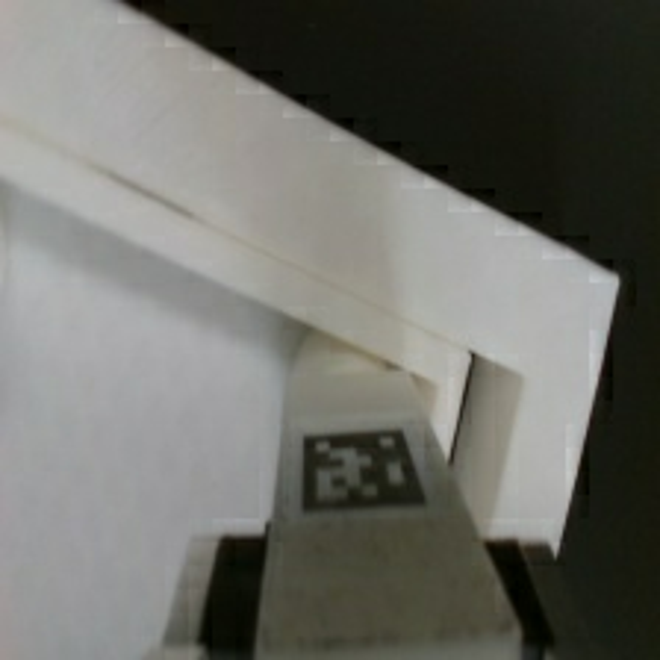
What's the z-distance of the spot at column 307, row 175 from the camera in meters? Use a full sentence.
Relative to the camera, the spot at column 307, row 175 sits at a depth of 0.108 m.
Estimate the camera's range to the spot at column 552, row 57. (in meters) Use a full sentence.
The spot at column 552, row 57 is at a depth of 0.136 m.
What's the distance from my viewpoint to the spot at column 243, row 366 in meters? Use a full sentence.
Relative to the camera, the spot at column 243, row 366 sits at a depth of 0.139 m.
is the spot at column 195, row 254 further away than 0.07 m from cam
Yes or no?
yes
